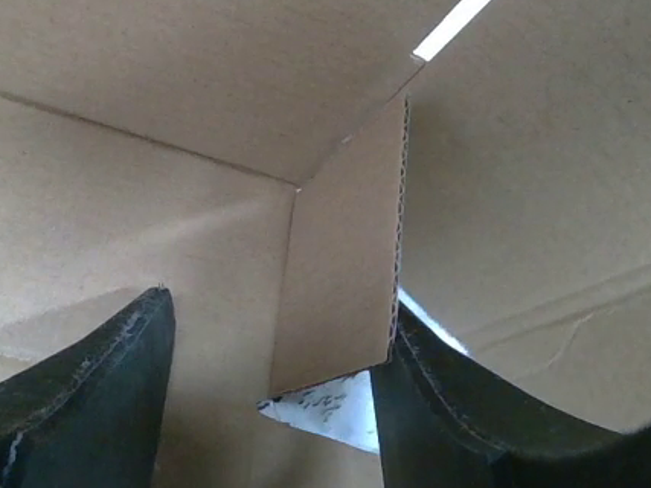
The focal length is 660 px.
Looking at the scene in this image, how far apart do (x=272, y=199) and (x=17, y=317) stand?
66 millimetres

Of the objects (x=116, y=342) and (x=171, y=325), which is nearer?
(x=116, y=342)

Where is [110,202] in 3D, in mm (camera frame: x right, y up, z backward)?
(-50, 10, -153)

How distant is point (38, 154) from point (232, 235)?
0.049 m

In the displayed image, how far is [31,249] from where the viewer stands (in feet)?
0.469

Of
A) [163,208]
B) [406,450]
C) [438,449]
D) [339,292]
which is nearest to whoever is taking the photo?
[438,449]

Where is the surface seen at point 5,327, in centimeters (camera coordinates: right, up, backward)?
(-6.7, -1.7, -13.6)

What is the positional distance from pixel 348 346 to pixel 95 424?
0.167ft

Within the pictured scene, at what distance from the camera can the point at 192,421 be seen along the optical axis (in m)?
0.146

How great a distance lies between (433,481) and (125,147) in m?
0.110

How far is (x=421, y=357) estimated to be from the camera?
10.3cm

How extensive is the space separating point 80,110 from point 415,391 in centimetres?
10.4

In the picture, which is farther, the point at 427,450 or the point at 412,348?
the point at 412,348

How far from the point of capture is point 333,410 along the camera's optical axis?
6.02 inches

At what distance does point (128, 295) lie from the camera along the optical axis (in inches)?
5.88

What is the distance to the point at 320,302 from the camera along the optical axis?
141 mm

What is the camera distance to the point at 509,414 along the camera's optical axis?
80mm

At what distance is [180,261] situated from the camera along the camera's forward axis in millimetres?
155

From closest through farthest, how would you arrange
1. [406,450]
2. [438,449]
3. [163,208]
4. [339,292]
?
[438,449] → [406,450] → [339,292] → [163,208]

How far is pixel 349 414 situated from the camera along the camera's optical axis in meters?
0.153

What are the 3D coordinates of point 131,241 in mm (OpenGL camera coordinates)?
(-45, 1, -152)

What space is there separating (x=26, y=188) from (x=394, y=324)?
0.088 meters

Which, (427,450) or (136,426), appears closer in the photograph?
(427,450)
